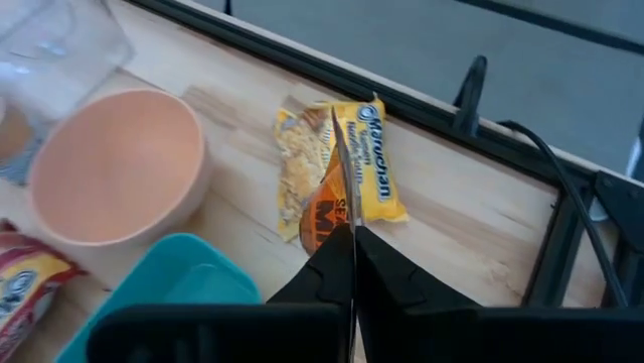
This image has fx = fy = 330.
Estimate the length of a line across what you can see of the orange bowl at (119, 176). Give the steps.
Real size ≈ 15.1 cm
Edges: (29, 178), (208, 157)
Apparent size = √((208 - 29)² + (178 - 157)²) = 180 px
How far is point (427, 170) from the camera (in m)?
0.334
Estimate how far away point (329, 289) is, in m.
0.063
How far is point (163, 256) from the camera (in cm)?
26.6
